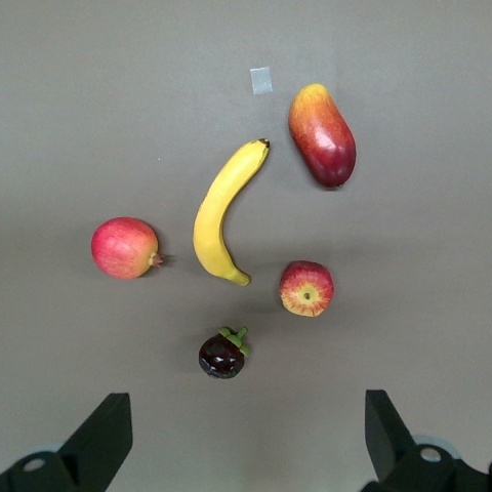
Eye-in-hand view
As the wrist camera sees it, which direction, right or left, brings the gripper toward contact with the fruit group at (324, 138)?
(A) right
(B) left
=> (A) right
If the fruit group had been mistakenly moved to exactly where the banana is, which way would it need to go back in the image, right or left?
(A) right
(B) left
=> (A) right
